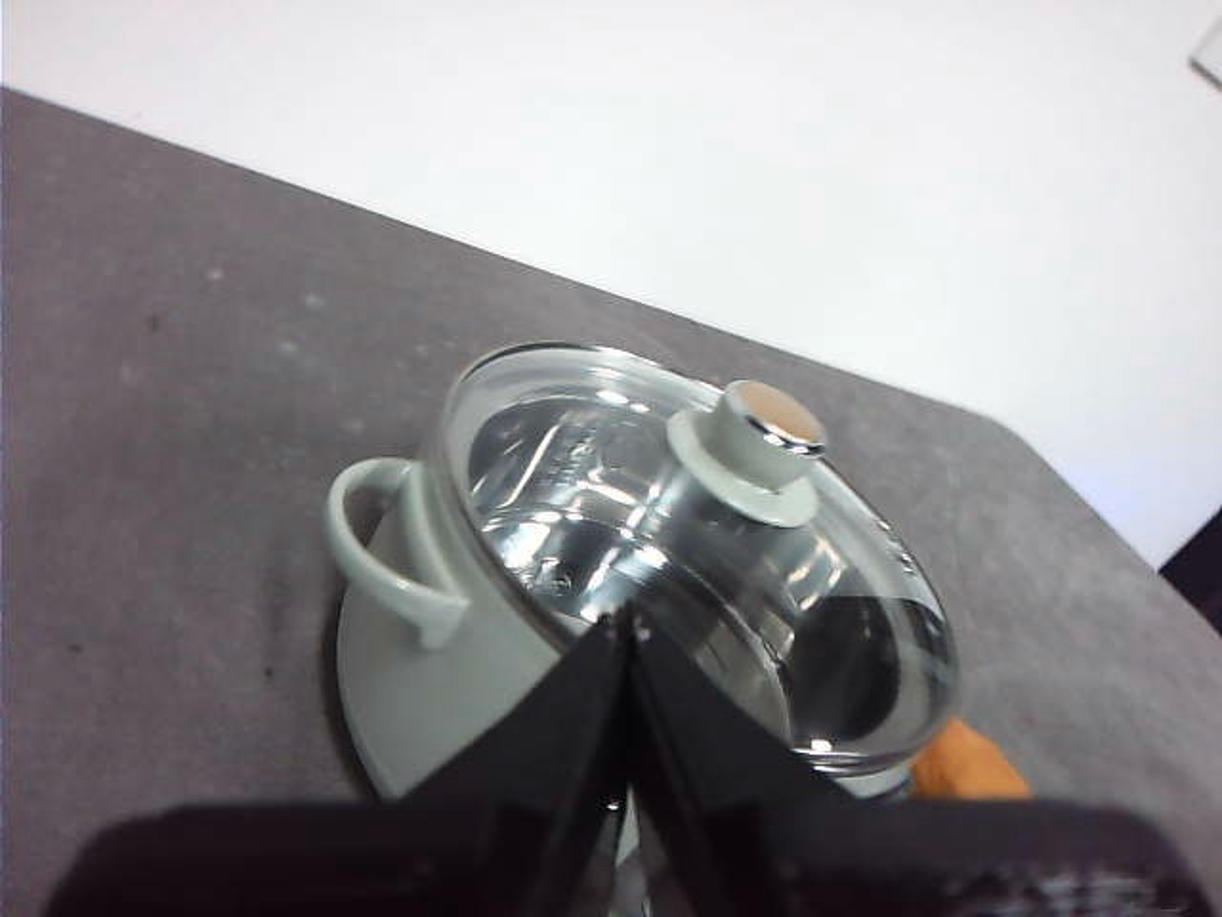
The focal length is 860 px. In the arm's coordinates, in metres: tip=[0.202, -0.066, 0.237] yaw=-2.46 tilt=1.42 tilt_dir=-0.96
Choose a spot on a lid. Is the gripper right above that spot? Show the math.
Lid: pixel (617, 478)
Going straight down, the gripper lands: below the image
Error right in the image ≈ 0.057 m
Error up in the image ≈ 0.275 m
Image right, in the arm's axes = (cos(yaw), sin(yaw)) = (cos(-2.46), sin(-2.46)) = (-0.777, -0.630)
Image up, in the arm's axes = (-sin(yaw), cos(yaw)) = (0.630, -0.777)
Move = error right × image right + error up × image up = 0.057 × (-0.777, -0.630) + 0.275 × (0.630, -0.777) = (0.129, -0.250) m
New position = tip + move = (0.202, -0.066) + (0.129, -0.250) = (0.331, -0.316) m
Length of the move = √(0.129² + (-0.250)²) = 0.281 m
Lined up (within 0.02 m)? 0.281 ≥ 0.02, so no
